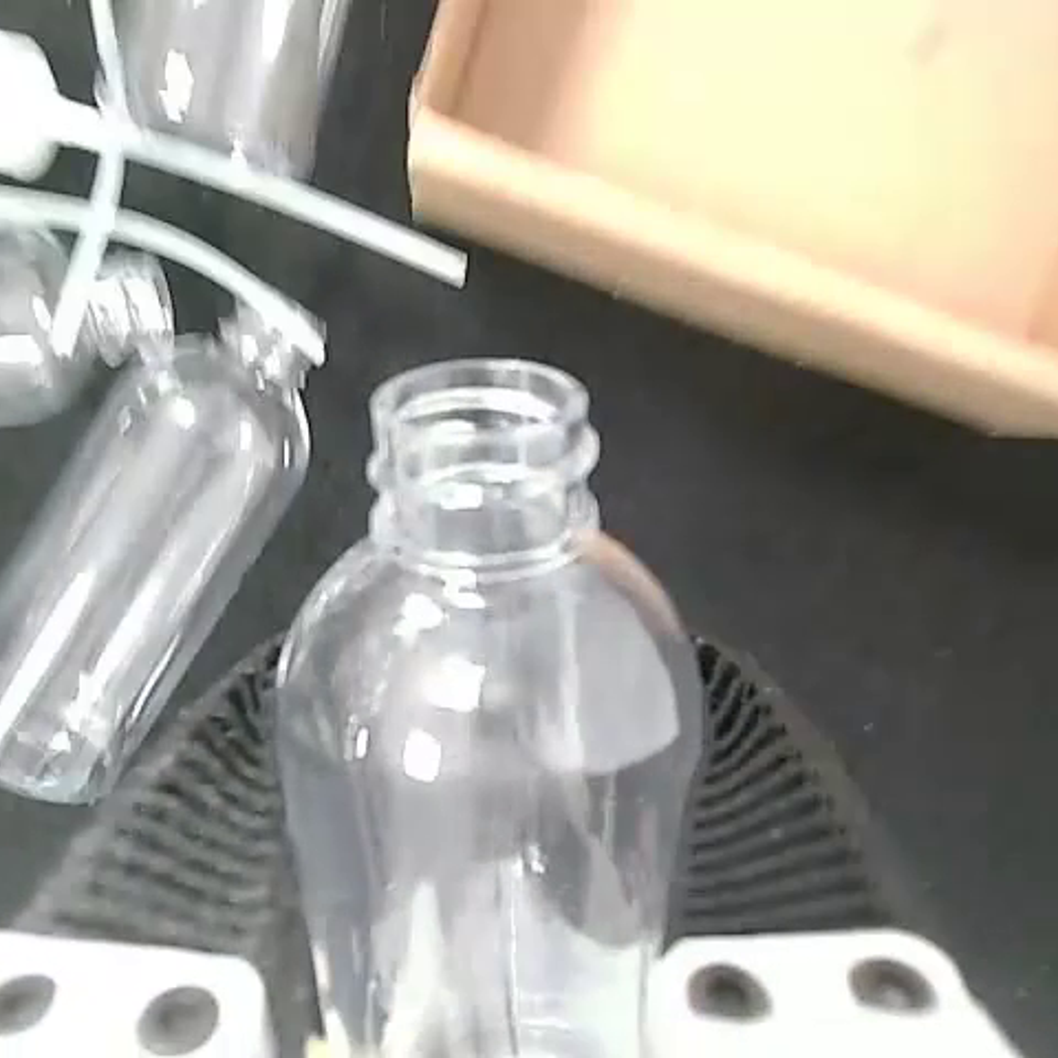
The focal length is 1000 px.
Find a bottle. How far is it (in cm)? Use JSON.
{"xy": [184, 474], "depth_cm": 20.8}
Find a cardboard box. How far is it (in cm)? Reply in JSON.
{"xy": [957, 203], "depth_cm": 23.9}
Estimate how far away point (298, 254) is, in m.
0.227
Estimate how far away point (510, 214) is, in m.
0.191
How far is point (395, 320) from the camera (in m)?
0.230
